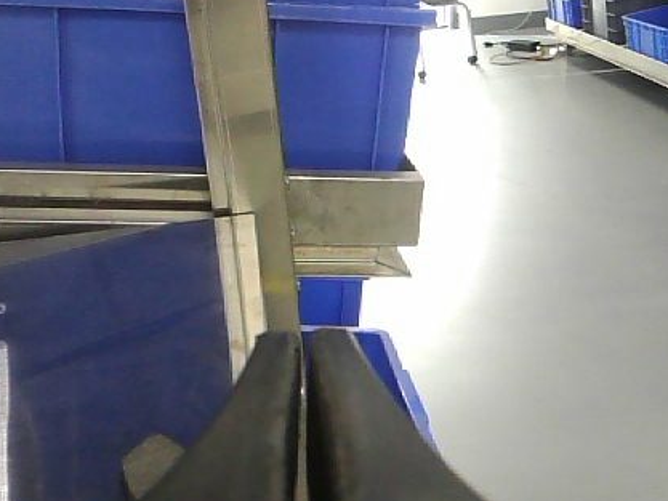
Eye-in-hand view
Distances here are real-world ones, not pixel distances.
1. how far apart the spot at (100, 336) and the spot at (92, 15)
12.4 inches
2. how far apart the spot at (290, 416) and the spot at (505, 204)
94.0 inches
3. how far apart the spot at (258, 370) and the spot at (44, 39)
24.9 inches
